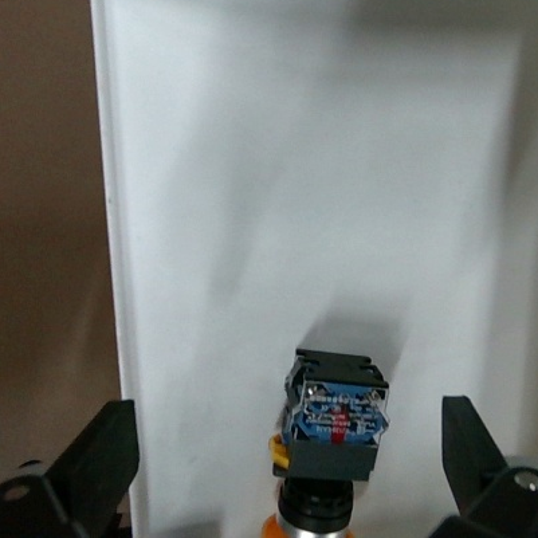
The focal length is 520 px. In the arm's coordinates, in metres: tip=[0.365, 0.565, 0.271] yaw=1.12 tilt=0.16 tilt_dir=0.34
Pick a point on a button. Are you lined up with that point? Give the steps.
Button: at (334, 417)
Going straight down, the gripper lands at: (278, 303)
Offset right in the picture ≈ 0.023 m
Offset up in the picture ≈ -0.045 m
Picture right, in the arm's axes = (cos(yaw), sin(yaw)) = (cos(1.12), sin(1.12)) = (0.436, 0.900)
Picture up, in the arm's axes = (-sin(yaw), cos(yaw)) = (-0.900, 0.436)
Move = offset right × picture right + offset up × picture up = 0.023 × (0.436, 0.900) + (-0.045) × (-0.900, 0.436) = (0.051, 0.001) m
New position = tip + move = (0.365, 0.565) + (0.051, 0.001) = (0.416, 0.566) m
Distance to move = √(0.051² + 0.001²) = 0.051 m
Lined up (within 0.02 m)? 0.051 ≥ 0.02, so no
